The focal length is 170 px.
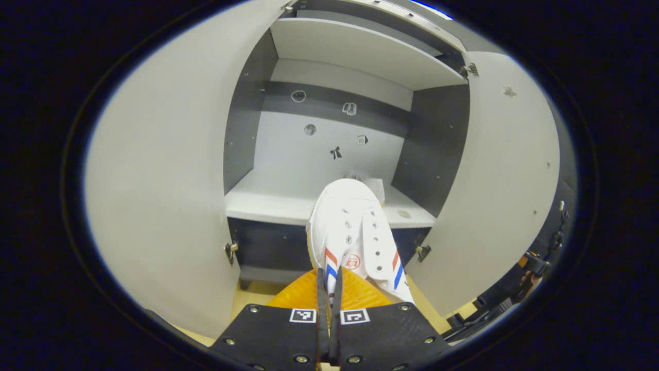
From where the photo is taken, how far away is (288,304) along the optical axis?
0.076m

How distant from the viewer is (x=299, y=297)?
8.7 centimetres
